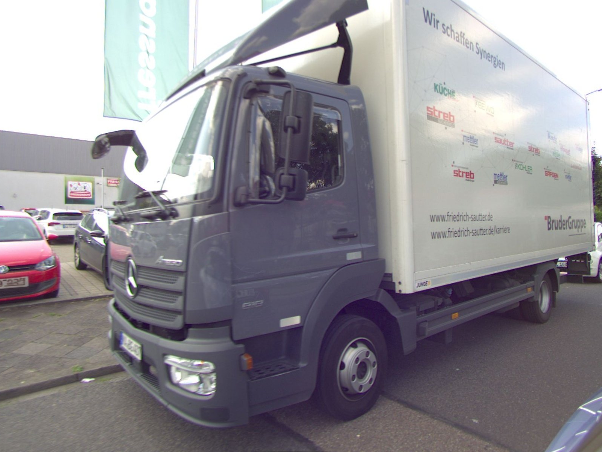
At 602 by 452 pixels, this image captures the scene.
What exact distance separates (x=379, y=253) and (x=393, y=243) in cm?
18

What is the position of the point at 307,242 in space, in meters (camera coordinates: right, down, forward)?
(0.04, 0.10, 2.53)

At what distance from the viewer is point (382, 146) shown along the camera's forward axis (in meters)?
3.23

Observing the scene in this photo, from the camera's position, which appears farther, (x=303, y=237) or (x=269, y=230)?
(x=303, y=237)

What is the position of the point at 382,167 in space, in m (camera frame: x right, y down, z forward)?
(0.70, -0.49, 3.23)

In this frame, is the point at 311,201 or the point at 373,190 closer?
the point at 311,201

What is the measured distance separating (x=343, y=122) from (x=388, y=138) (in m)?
0.51

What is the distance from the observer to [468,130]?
3.79 metres

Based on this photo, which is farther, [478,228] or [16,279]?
[16,279]

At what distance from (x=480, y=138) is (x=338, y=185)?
206 centimetres

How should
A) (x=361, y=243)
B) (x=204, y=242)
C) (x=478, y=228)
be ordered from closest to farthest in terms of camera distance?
1. (x=204, y=242)
2. (x=361, y=243)
3. (x=478, y=228)

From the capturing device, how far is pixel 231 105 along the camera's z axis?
2250 mm

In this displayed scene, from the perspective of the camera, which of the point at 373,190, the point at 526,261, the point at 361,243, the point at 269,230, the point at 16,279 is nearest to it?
the point at 269,230

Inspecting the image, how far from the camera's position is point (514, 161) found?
4.56 meters

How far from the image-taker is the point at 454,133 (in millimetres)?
3612

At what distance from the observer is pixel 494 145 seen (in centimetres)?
421

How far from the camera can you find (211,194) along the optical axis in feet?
7.17

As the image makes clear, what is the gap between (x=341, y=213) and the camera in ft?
9.11

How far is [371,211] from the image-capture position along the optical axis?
2.96m

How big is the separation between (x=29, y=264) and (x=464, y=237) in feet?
20.0

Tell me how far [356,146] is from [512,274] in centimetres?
325

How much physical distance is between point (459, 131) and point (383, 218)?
1.25 meters

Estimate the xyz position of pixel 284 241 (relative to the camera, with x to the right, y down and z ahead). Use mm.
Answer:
(-106, 94, 2416)
